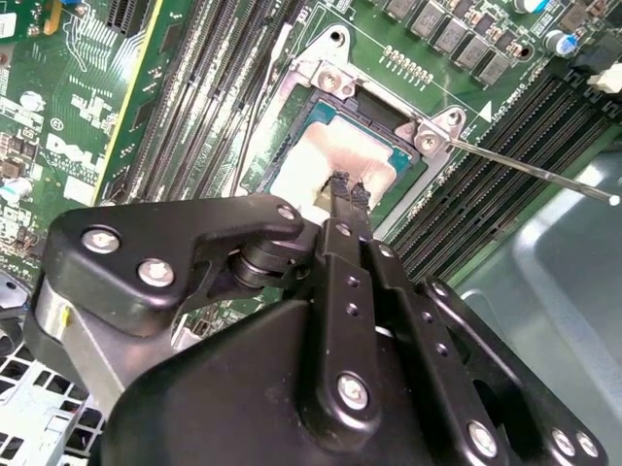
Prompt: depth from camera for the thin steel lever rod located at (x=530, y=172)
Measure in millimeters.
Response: 113 mm

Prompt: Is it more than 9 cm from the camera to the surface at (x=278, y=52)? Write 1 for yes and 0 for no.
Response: 1

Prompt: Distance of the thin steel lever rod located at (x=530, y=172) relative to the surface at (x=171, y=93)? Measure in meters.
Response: 0.13 m

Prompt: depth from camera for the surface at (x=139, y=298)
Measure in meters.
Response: 0.06 m

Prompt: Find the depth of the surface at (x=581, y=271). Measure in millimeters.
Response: 149 mm

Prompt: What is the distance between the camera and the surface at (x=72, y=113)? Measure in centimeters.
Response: 16 cm

